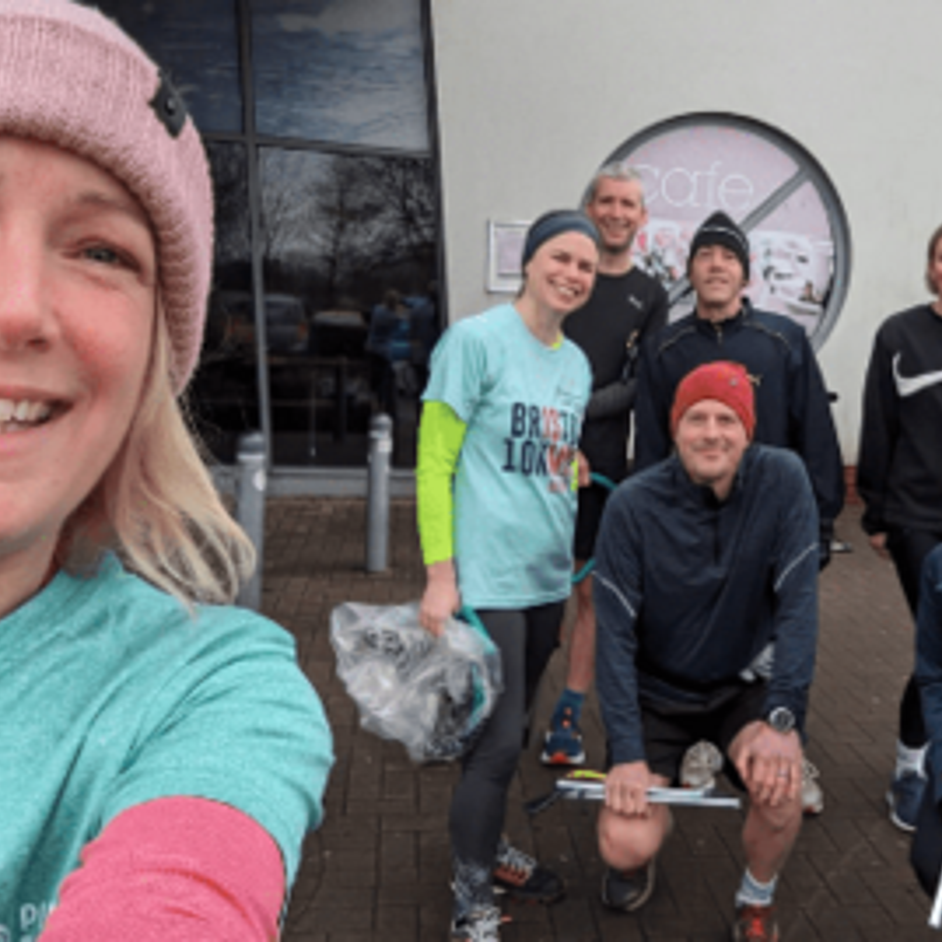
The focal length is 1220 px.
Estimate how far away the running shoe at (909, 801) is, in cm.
443.8
